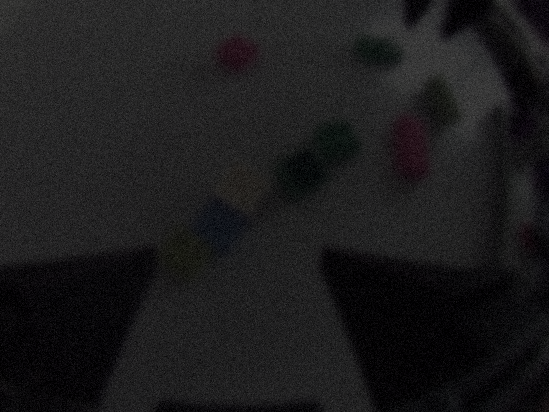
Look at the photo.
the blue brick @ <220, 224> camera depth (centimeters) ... 18
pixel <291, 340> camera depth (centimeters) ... 19
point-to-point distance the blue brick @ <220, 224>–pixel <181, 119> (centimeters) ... 11
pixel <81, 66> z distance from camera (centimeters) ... 21
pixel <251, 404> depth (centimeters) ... 17
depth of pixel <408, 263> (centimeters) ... 7
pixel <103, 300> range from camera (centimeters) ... 6
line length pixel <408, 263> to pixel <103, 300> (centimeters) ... 9
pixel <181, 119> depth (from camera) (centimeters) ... 22
